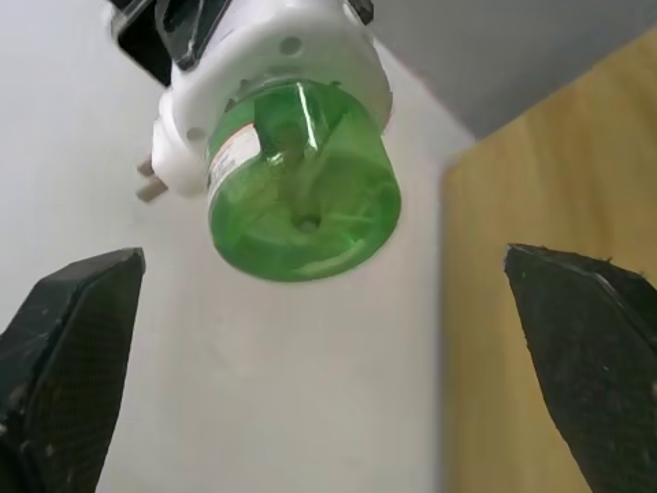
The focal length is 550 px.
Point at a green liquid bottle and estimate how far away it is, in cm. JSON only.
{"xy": [303, 189], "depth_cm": 12.8}
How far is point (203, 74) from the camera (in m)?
0.142
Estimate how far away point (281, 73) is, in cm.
14.0
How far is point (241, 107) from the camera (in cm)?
13.8
